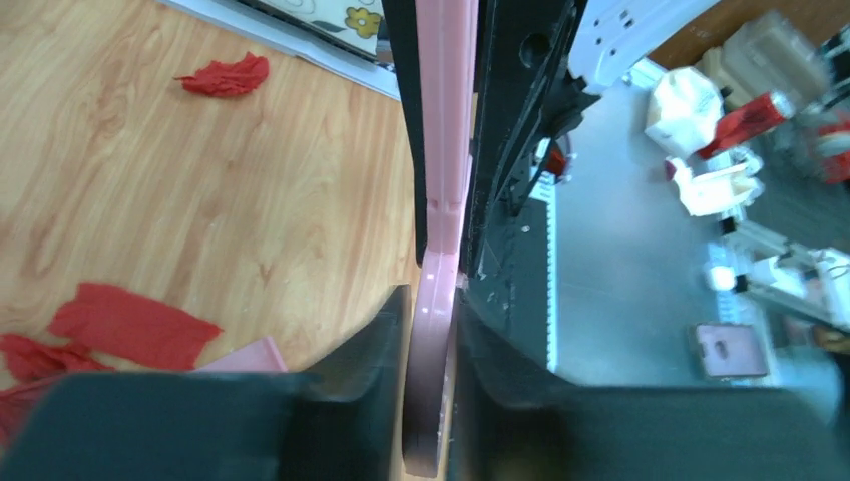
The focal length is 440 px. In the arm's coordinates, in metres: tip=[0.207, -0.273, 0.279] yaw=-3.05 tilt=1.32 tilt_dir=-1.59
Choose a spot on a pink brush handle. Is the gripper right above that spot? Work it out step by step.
Pink brush handle: pixel (447, 47)
Going straight down, the gripper lands at: (303, 375)
Error right in the image ~ -0.034 m (measured parallel to the ground, though from here the point appears right of the landing spot)
Error up in the image ~ 0.017 m
Image right, in the arm's axes = (cos(yaw), sin(yaw)) = (cos(-3.05), sin(-3.05)) = (-0.996, -0.091)
Image up, in the arm's axes = (-sin(yaw), cos(yaw)) = (0.091, -0.996)
Move = error right * image right + error up * image up = -0.034 * (-0.996, -0.091) + 0.017 * (0.091, -0.996) = (0.035, -0.014) m
Goal = tip + move = (0.207, -0.273) + (0.035, -0.014) = (0.242, -0.287) m
Length of the move = sqrt(0.035**2 + (-0.014)**2) = 0.038 m
Lined up (within 0.02 m)? 0.038 >= 0.02, so no
